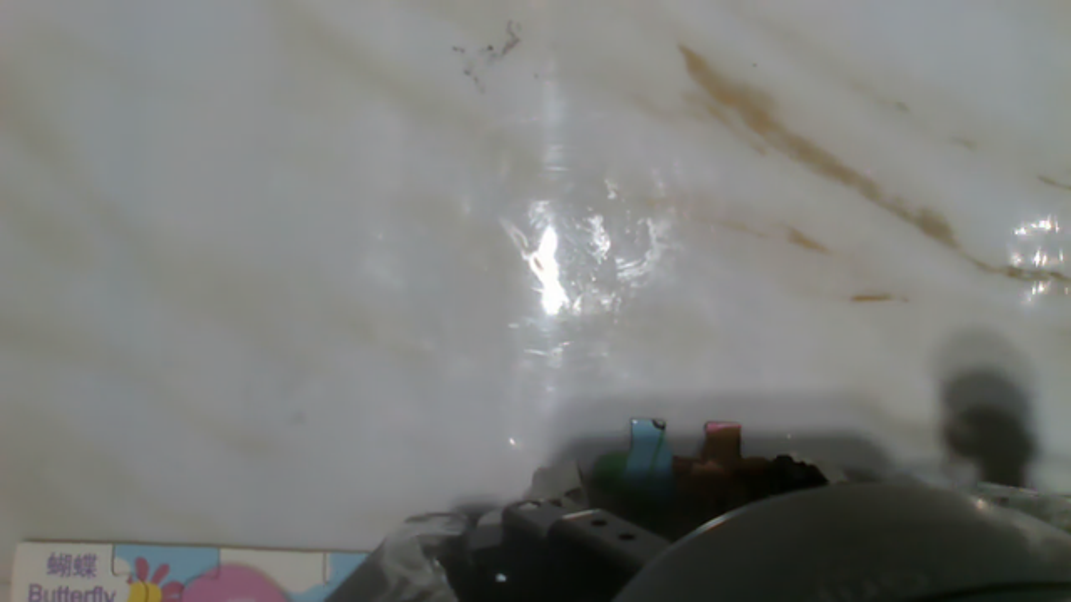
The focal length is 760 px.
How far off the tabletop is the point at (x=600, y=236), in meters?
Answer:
approx. 0.000 m
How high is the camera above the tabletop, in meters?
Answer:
approx. 0.222 m
